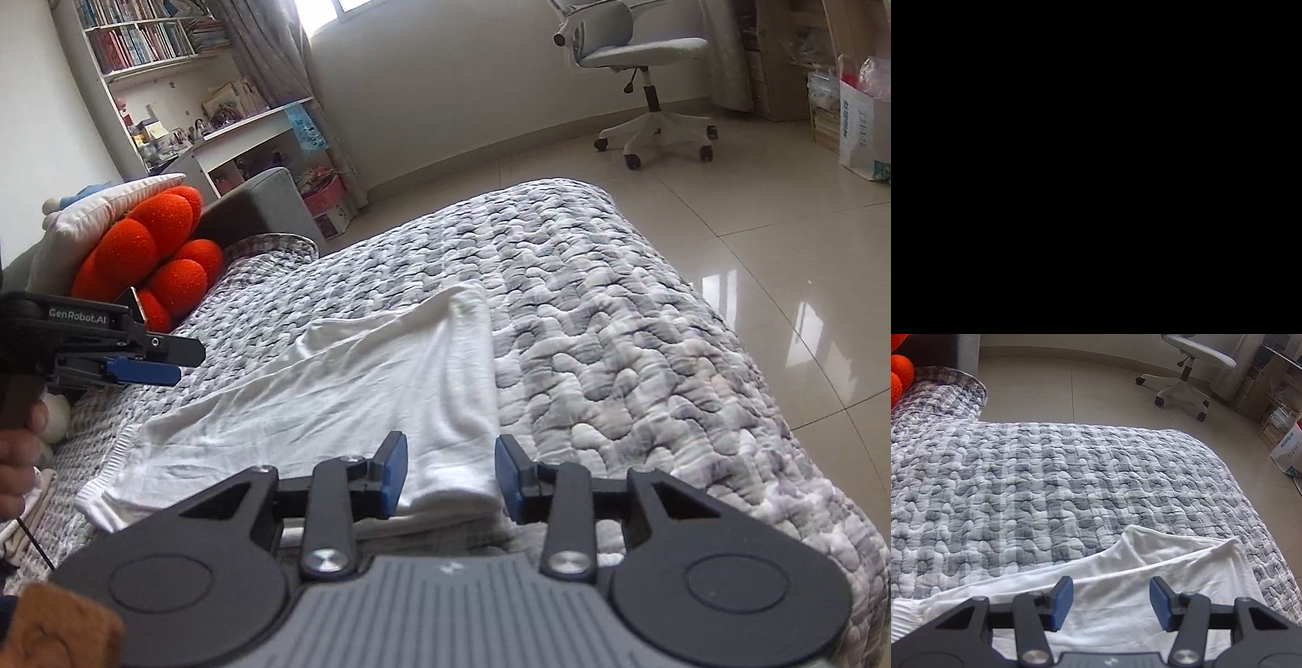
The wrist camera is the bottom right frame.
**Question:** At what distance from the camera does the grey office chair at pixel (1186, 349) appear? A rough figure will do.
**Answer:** 132 centimetres

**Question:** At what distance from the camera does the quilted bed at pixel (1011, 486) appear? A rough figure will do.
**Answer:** 29 centimetres

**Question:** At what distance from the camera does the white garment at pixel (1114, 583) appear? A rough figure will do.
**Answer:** 22 centimetres

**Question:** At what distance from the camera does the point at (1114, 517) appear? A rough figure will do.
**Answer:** 29 centimetres

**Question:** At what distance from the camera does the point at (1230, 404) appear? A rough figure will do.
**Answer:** 205 centimetres

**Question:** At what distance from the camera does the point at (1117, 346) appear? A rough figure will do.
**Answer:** 187 centimetres

